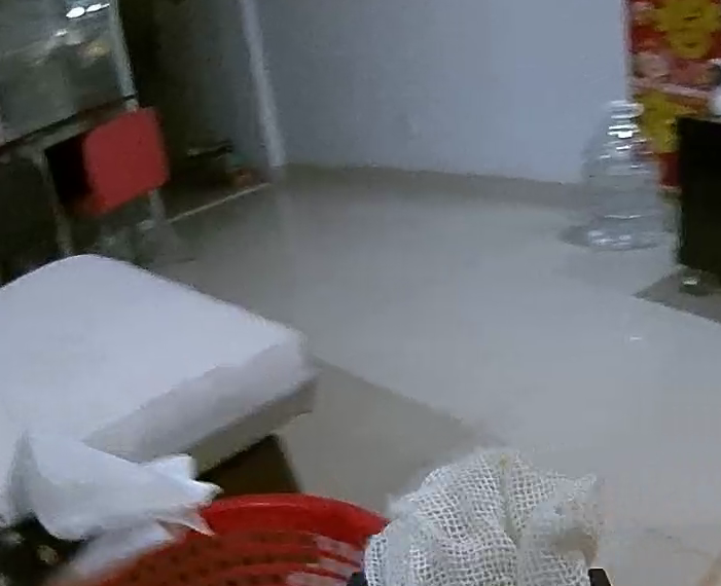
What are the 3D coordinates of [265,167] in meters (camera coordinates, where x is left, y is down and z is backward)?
(0.593, -0.788, -3.861)

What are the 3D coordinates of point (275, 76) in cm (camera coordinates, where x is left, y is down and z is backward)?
(52.4, -126.7, -353.6)

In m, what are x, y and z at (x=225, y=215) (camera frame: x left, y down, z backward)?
(0.699, -0.418, -3.243)

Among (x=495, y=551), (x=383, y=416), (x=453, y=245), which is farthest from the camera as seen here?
(x=453, y=245)

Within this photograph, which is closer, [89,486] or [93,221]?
[89,486]

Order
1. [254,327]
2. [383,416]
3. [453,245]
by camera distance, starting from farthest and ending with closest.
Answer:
[453,245], [383,416], [254,327]

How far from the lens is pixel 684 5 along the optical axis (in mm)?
1520

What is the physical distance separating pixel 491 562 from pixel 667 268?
1659 mm

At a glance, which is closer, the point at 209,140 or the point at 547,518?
the point at 547,518

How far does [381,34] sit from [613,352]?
1999 mm

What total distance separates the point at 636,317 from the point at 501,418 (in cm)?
47.6

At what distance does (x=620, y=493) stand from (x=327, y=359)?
794 millimetres

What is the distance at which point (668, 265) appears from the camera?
61.71 inches

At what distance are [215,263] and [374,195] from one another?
0.790 meters

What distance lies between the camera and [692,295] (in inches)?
54.92

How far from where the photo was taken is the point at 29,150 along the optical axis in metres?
2.361

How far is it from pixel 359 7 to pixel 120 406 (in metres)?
2.643

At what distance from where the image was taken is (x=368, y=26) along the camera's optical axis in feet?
8.978

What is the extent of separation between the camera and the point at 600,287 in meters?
1.523

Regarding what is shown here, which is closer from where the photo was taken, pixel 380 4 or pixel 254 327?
pixel 254 327

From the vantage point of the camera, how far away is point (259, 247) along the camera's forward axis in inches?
99.86

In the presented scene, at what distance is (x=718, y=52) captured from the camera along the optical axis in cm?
149.2

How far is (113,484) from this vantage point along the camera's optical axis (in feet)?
0.580
